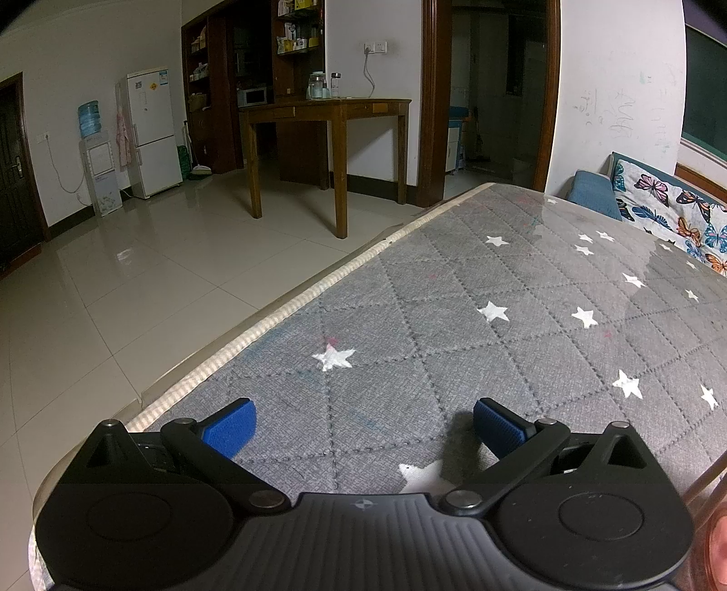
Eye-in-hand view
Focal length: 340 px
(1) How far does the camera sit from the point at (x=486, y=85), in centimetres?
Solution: 316.8 centimetres
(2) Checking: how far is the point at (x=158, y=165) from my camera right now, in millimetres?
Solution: 2761 millimetres
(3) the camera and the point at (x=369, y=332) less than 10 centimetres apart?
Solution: no
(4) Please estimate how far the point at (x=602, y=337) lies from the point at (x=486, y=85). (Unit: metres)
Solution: 4.328 metres
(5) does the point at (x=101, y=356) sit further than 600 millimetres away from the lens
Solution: yes
